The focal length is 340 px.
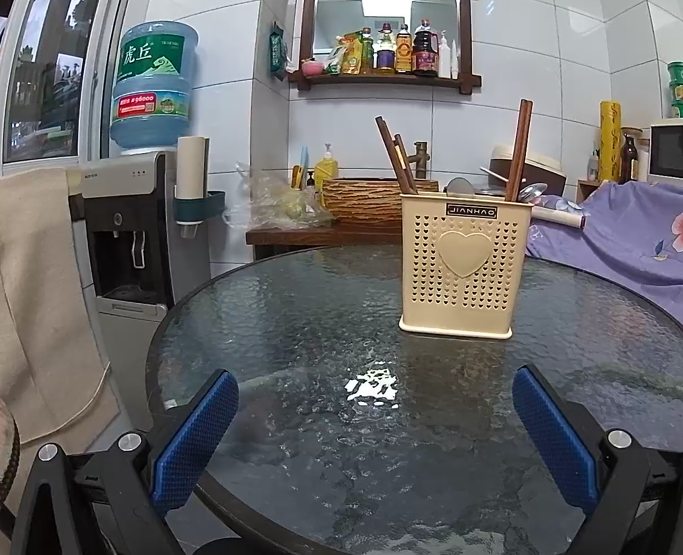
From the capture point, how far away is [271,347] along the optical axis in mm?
362

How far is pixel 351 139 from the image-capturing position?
1.322 m

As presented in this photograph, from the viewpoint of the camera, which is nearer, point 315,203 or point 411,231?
point 411,231

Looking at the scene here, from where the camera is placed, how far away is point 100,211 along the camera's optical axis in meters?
0.805

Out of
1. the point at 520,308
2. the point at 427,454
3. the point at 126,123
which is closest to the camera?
the point at 427,454

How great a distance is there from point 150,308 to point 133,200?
0.301 metres

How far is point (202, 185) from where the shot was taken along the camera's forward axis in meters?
0.846

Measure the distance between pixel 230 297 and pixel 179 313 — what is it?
8.7 cm

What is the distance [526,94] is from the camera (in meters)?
1.156

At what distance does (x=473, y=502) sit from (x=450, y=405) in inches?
4.01

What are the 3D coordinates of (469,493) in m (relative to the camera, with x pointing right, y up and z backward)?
(0.076, -0.136, -0.172)

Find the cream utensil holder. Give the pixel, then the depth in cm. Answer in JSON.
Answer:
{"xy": [464, 266], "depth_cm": 34.6}

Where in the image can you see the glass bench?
(321, 430)

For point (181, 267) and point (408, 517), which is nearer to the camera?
point (408, 517)

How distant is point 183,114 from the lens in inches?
34.38

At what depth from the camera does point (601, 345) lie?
321 mm

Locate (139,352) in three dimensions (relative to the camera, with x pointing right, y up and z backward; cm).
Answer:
(-64.1, -23.6, -92.9)

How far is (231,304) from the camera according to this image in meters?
0.476

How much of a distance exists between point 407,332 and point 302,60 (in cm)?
125.1
